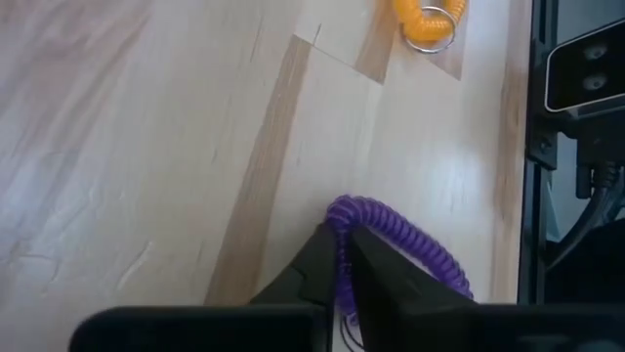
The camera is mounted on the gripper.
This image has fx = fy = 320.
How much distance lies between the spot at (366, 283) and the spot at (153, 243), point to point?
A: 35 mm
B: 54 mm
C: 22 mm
B
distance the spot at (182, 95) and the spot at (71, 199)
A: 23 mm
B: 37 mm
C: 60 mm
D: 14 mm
B
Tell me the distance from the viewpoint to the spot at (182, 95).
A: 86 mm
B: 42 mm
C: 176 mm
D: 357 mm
A
